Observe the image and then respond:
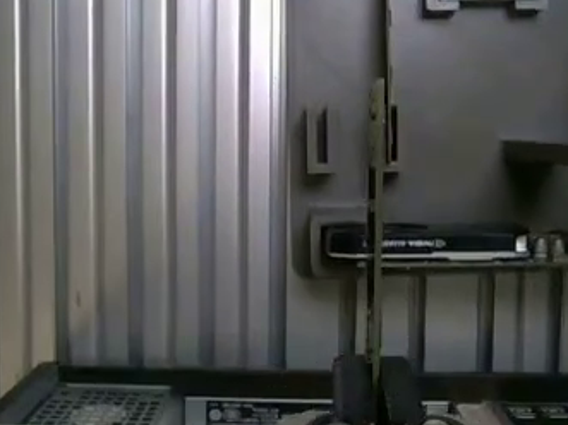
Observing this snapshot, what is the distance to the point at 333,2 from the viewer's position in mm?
356

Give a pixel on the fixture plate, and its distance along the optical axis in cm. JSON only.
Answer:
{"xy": [455, 120], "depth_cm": 36.1}

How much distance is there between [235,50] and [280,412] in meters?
0.198

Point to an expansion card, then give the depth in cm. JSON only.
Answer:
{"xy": [455, 249], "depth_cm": 29.6}

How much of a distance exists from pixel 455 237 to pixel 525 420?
0.385ft

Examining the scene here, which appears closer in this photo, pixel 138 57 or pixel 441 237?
pixel 441 237

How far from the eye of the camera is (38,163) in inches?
14.65

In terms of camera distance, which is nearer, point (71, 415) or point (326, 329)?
point (71, 415)

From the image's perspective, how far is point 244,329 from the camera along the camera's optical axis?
38.2 centimetres

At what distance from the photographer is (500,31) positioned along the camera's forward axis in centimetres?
35.6

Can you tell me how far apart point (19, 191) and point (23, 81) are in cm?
6.0

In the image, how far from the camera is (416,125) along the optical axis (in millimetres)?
361

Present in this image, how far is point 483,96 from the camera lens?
36.0 centimetres

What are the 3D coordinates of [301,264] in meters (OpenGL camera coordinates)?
(0.010, -0.029, -0.377)

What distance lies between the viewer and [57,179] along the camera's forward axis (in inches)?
14.72

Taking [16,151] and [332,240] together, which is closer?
[332,240]

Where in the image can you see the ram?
(376, 173)

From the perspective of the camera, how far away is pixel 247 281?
37.9cm

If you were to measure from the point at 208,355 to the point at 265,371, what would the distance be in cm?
3.5

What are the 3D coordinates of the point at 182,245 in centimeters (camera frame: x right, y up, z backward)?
(-5.5, -1.8, -37.7)
